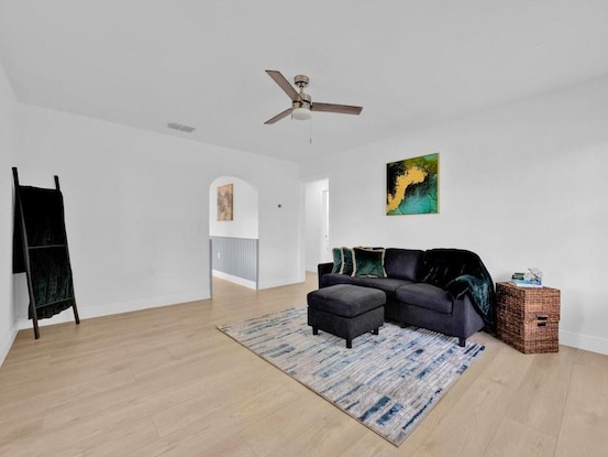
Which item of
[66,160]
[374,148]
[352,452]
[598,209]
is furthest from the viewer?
[374,148]

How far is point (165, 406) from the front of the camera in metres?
1.89

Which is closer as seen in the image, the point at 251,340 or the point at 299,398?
the point at 299,398

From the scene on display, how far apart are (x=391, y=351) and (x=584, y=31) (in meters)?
2.88

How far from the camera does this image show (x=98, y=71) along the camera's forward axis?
2643mm

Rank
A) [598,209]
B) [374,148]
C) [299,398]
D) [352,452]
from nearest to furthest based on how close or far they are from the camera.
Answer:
[352,452], [299,398], [598,209], [374,148]

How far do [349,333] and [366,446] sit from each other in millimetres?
1145

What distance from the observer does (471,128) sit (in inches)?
131

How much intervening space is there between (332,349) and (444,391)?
1008 mm

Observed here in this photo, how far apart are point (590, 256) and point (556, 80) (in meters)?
1.68

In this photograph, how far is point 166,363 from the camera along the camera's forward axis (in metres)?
2.49

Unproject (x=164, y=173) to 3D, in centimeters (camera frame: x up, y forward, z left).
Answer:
(82, 437, 206)

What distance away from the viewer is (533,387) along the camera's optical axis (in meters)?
1.93

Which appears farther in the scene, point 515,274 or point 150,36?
point 515,274

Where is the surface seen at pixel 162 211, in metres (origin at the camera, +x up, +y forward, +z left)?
(0.24, 4.35, 2.08)

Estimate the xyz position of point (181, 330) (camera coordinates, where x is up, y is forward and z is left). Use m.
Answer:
(-1.15, 3.26, 1.35)

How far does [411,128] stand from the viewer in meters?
3.82

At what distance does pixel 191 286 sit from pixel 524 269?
179 inches

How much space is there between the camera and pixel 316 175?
5593 mm

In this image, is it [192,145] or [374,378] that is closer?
[374,378]

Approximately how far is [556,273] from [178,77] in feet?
13.6

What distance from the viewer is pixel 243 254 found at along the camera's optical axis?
19.0 feet

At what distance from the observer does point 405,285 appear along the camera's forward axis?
3.24m
